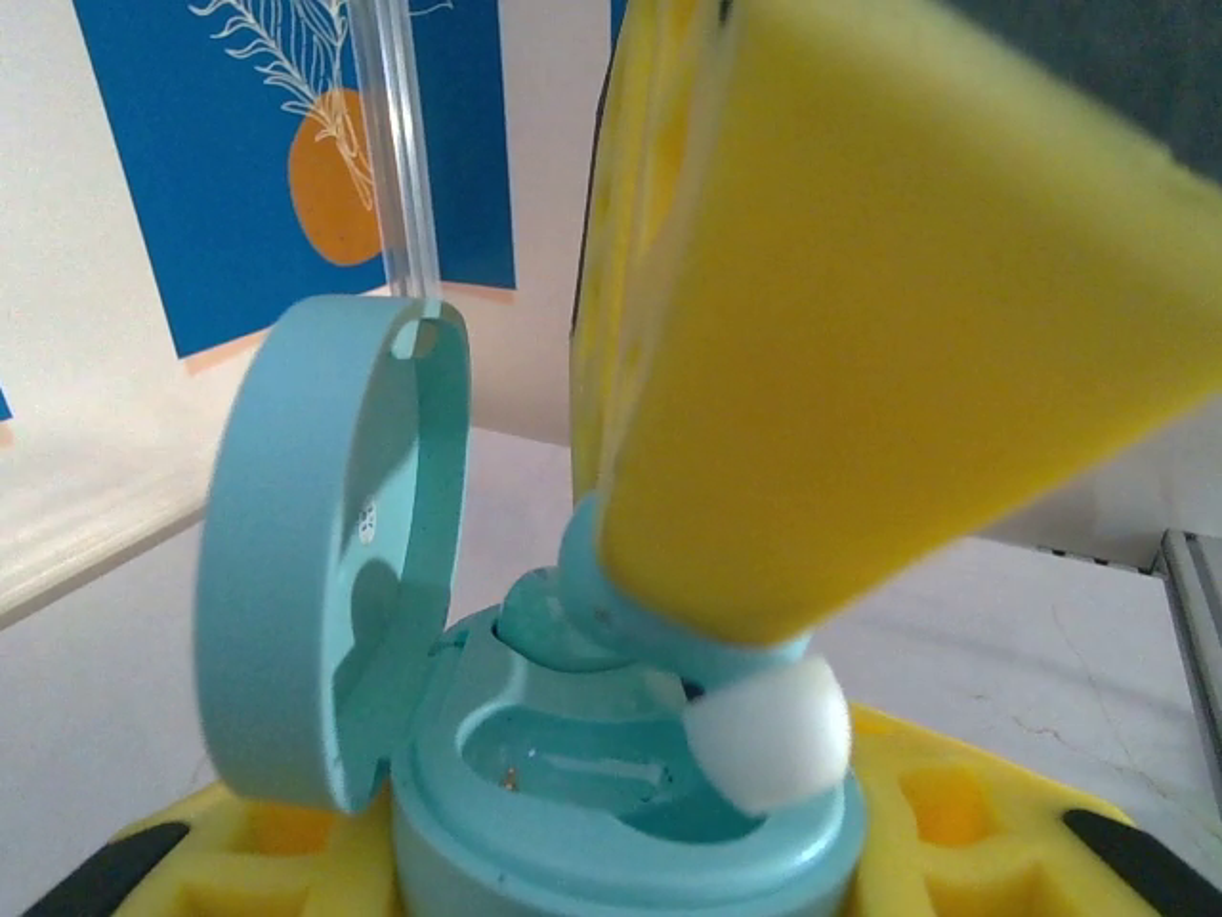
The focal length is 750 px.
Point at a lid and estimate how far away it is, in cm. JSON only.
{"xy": [333, 516], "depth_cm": 4.4}
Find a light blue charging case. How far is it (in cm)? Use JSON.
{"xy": [308, 660], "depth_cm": 4.7}
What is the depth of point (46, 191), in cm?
49.5
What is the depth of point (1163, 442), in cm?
57.3
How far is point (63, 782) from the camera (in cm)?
39.3
